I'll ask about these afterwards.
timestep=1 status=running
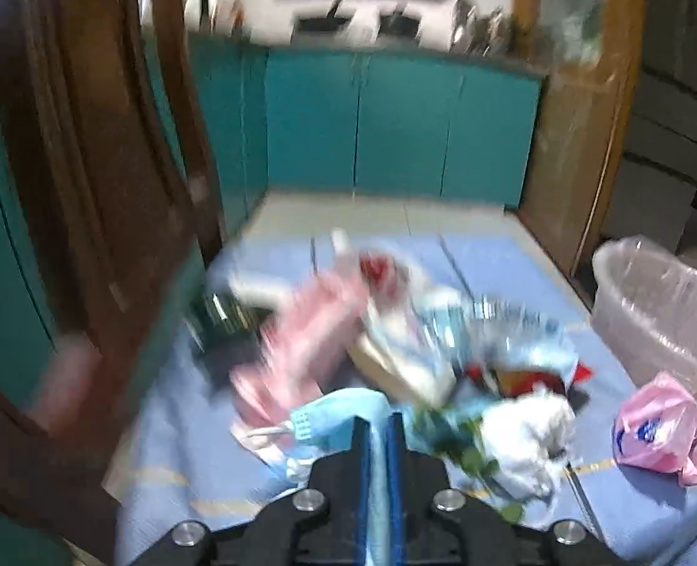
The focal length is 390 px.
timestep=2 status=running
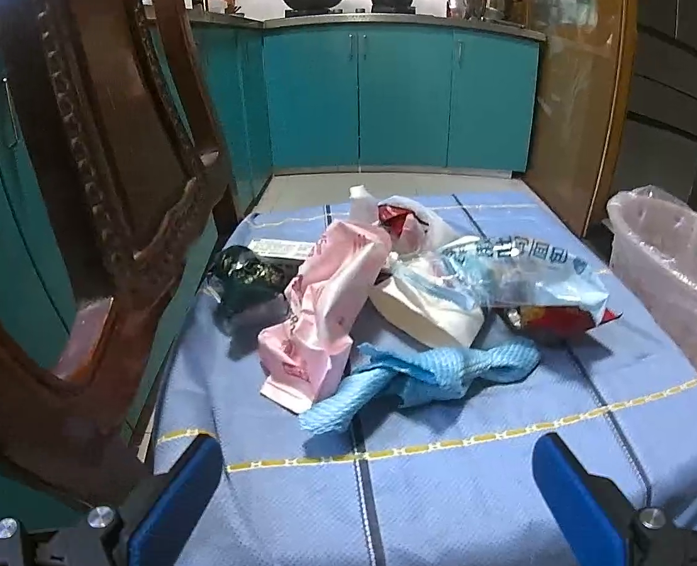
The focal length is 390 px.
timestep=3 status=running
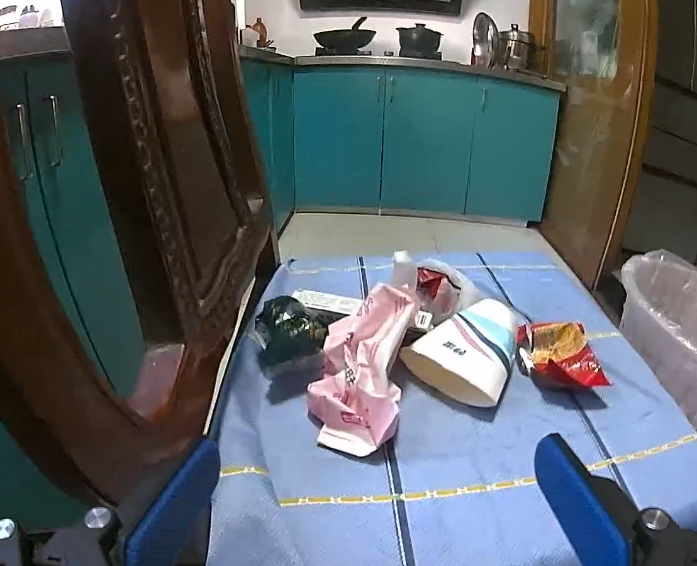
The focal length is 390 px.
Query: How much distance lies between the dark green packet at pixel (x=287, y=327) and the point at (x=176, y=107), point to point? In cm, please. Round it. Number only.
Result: 19
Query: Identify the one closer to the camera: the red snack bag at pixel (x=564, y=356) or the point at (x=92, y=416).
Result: point at (x=92, y=416)
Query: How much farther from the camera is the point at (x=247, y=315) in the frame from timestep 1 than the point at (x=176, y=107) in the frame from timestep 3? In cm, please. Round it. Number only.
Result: 6
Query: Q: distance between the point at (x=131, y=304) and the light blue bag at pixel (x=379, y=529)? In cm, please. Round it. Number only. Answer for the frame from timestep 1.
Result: 21
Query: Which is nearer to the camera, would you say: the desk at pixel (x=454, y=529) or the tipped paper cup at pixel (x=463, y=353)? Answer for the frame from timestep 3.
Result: desk
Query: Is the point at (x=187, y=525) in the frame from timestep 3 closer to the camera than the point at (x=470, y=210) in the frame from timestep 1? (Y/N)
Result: Y
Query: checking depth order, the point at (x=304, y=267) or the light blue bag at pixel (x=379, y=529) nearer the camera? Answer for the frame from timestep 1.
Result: light blue bag at pixel (x=379, y=529)
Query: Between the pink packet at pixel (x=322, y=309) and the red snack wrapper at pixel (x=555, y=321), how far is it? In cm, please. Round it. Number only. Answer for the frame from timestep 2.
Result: 17
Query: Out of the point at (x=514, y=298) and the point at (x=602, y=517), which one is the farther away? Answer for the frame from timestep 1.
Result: point at (x=514, y=298)
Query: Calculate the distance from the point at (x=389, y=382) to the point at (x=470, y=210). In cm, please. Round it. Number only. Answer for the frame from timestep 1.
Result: 178
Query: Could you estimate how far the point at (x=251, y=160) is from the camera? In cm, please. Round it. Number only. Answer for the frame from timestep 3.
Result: 43
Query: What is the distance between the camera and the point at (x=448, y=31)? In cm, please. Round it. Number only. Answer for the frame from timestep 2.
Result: 143
